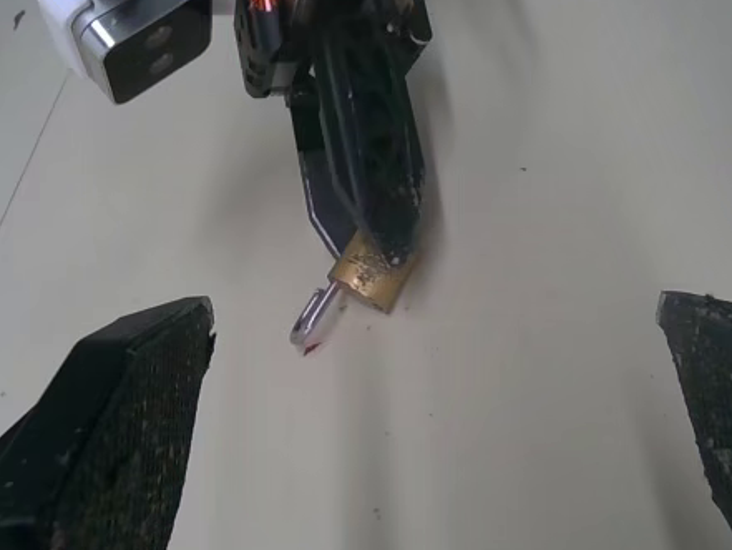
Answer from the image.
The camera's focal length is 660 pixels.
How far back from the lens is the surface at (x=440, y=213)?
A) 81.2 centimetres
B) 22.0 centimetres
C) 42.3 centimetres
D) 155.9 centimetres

B

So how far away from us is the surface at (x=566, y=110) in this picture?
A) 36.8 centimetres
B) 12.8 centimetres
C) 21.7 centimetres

C

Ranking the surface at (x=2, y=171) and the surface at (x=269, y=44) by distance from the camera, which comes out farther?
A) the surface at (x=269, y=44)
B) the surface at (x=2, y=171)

B

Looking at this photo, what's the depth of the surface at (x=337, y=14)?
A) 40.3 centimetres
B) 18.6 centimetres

B

